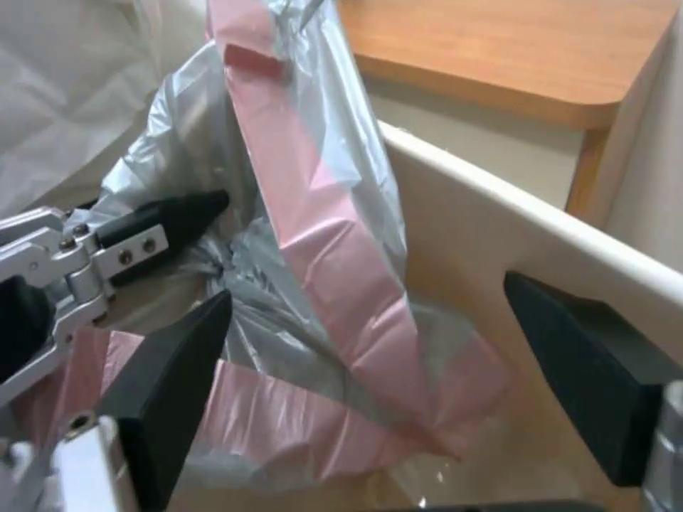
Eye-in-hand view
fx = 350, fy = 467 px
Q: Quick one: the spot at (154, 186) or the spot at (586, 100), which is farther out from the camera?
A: spot at (586, 100)
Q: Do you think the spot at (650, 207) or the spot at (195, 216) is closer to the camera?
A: spot at (195, 216)
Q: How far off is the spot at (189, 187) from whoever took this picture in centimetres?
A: 17.0
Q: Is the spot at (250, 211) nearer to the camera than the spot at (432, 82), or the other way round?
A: spot at (250, 211)
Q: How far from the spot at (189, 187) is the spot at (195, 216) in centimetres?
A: 1.2
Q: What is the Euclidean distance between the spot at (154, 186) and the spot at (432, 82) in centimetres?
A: 21.7
